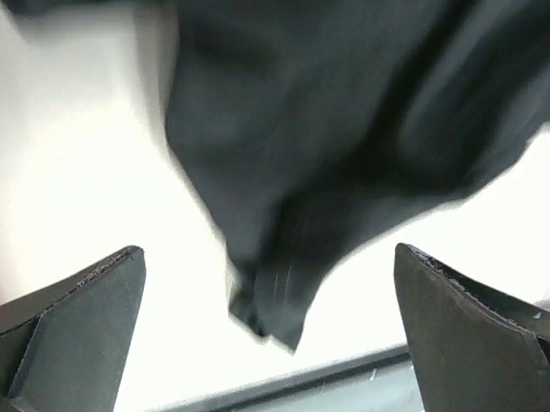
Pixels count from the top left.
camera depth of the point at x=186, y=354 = 0.31 m
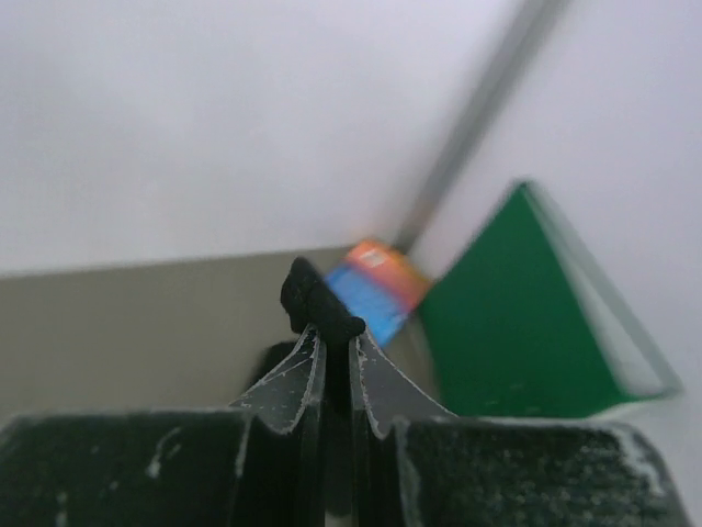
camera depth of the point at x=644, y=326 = 0.41 m
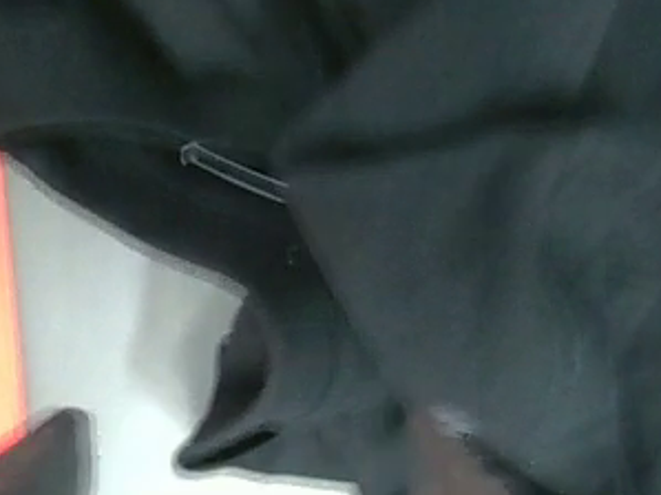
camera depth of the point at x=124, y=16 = 0.19 m
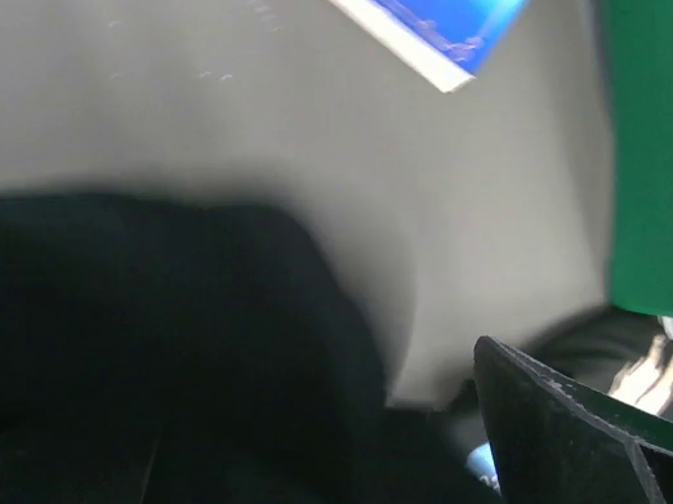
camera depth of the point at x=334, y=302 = 0.32 m
